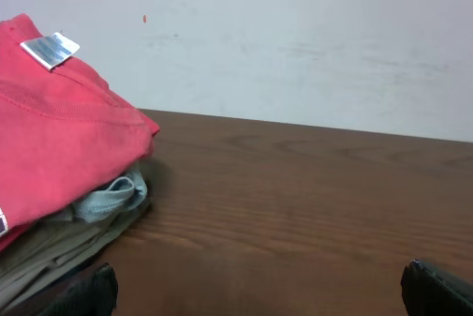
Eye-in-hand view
Relative to the camera, the light blue-grey garment seen at (120, 195) sits at a depth of 9.9 inches.
The distance between the lens and the red cloth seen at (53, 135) is 9.2 inches.
I need to move sideways to line up with the red cloth, and the move is 6.3 inches left.
To line up with the light blue-grey garment seen at (120, 195), the gripper must shift left.
